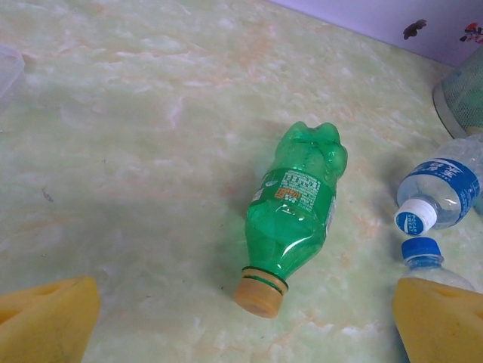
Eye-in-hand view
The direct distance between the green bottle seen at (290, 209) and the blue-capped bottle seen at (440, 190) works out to 18 centimetres.
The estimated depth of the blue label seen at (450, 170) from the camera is 29 centimetres.
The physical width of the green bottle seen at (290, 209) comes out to 6 centimetres.
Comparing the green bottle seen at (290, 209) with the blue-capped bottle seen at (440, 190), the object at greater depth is the blue-capped bottle.
